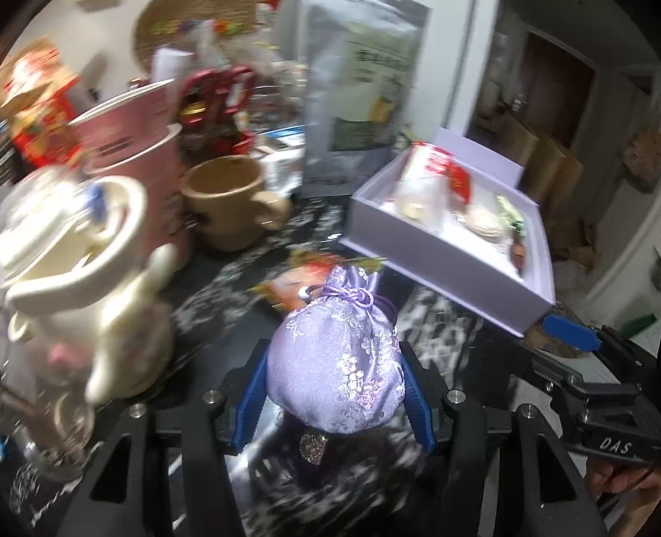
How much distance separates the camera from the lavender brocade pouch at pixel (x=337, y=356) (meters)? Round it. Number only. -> 0.10
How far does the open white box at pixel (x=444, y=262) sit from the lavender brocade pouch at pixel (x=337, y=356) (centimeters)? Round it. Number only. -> 17
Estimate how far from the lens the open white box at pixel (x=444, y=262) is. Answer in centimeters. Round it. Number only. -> 23
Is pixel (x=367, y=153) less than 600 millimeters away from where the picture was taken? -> yes
